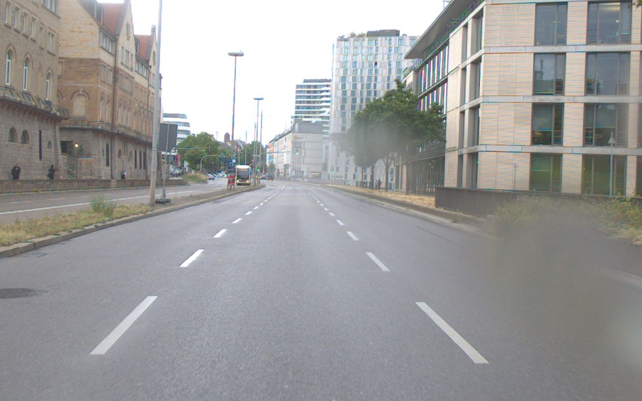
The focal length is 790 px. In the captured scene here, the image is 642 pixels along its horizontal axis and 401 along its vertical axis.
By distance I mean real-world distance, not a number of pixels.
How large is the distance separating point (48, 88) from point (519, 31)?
39152mm

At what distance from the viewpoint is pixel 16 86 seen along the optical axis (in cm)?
5620

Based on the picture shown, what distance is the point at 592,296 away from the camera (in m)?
10.3

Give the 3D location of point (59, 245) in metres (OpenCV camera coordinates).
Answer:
(-5.45, 0.88, 16.23)

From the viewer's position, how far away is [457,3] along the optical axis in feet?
259

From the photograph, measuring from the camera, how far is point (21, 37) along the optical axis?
2235 inches

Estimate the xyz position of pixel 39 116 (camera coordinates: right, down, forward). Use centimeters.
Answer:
(-2225, -635, 6124)

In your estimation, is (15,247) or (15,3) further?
(15,3)

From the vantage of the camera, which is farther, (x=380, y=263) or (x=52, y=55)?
(x=52, y=55)

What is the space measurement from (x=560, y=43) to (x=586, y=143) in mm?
7631

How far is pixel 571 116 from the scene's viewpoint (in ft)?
196

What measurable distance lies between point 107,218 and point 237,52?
51.0 meters

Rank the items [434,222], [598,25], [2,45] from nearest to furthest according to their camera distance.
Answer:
[434,222] → [2,45] → [598,25]

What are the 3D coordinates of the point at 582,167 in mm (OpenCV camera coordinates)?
(19687, -2376, 59776)

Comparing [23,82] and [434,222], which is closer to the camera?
[434,222]

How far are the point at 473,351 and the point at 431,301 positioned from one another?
8.87 ft

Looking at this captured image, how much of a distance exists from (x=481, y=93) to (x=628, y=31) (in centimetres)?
1146

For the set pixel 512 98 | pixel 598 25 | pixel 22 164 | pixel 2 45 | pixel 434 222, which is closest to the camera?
pixel 434 222

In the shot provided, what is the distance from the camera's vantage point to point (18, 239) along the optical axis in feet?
49.1

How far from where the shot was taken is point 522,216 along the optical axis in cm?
1807

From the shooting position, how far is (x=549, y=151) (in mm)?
60496

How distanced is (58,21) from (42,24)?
14.1 ft

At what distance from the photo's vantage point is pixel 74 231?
18.0 meters
